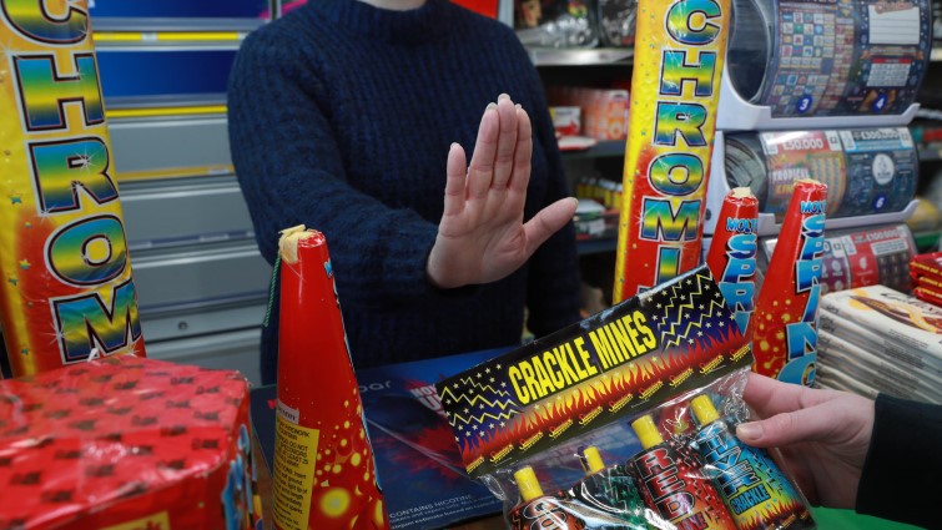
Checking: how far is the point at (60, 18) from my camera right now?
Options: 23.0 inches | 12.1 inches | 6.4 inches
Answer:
23.0 inches
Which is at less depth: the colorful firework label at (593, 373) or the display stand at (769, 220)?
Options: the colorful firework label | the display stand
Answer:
the colorful firework label
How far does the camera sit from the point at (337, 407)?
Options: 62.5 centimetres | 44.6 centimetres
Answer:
62.5 centimetres
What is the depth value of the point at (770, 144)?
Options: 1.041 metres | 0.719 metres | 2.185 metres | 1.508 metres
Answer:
1.041 metres
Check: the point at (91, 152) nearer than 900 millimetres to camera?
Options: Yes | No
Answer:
Yes
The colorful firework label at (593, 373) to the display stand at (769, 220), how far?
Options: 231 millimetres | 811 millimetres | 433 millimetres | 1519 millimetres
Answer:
433 millimetres
